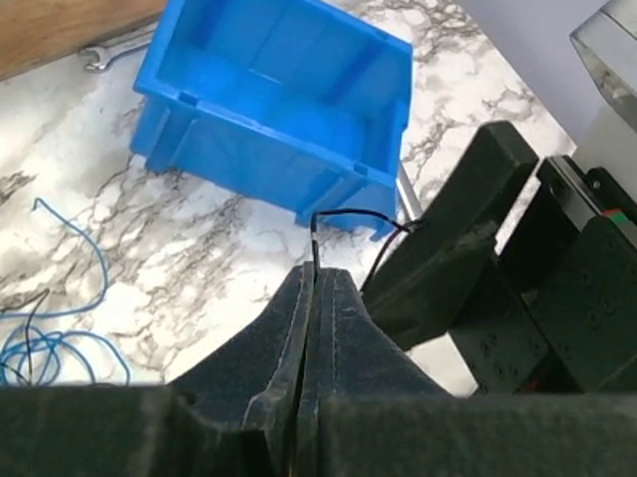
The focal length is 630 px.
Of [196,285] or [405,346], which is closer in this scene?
[405,346]

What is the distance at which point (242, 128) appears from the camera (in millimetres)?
442

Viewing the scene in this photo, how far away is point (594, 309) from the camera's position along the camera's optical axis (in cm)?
18.1

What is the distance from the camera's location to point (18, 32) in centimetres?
49.6

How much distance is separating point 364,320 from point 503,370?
0.138 metres

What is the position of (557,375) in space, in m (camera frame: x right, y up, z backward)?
(0.080, -0.046, -0.207)

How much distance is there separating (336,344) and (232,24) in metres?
0.500

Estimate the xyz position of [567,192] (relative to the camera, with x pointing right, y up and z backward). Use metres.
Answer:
(0.078, 0.014, -0.192)

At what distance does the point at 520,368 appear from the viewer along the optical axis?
0.715ft

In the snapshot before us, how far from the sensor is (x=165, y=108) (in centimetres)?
43.5

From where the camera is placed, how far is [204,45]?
57.2cm

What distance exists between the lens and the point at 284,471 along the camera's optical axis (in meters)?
0.064

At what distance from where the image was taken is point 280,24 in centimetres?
53.6

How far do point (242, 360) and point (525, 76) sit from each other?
31.14 inches

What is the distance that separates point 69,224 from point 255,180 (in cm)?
14.6

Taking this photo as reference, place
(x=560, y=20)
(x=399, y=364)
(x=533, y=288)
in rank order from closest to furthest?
(x=399, y=364) < (x=533, y=288) < (x=560, y=20)

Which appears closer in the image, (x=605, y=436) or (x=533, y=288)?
(x=605, y=436)
